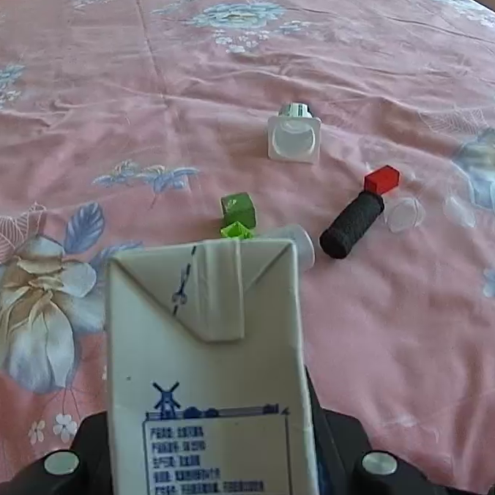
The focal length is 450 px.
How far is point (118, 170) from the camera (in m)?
0.56
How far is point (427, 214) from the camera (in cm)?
45.0
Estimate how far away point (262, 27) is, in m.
0.84
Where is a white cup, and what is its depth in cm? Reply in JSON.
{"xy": [293, 137], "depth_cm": 52.0}
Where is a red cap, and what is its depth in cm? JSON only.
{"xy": [381, 180], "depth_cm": 47.2}
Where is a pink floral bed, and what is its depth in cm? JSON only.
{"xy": [147, 75], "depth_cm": 74.3}
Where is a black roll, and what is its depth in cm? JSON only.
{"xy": [352, 226], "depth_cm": 42.5}
